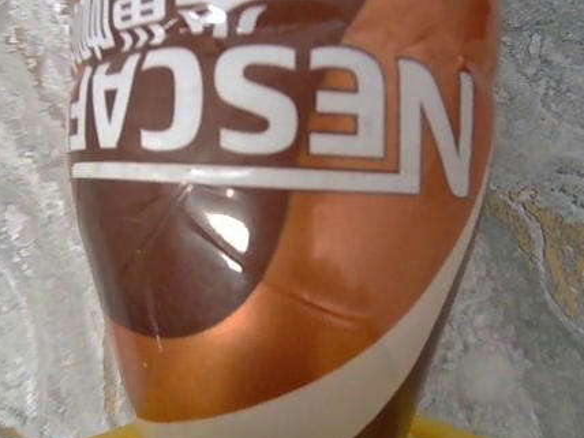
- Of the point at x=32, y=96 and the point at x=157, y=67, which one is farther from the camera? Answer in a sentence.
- That would be the point at x=32, y=96.
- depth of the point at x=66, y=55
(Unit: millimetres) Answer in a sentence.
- That's 164 millimetres.
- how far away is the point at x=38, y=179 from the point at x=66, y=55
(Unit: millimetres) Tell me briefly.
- Approximately 40 millimetres.
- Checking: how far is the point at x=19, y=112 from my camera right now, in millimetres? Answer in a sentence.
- The point at x=19, y=112 sits about 164 millimetres away.
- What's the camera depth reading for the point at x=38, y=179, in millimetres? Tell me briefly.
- 158 millimetres from the camera.
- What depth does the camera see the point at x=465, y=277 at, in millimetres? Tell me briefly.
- Somewhere near 127 millimetres.
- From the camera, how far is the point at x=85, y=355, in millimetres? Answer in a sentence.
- The camera is 143 millimetres from the point at x=85, y=355.
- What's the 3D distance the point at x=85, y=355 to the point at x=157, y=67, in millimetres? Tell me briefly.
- Somewhere around 115 millimetres.
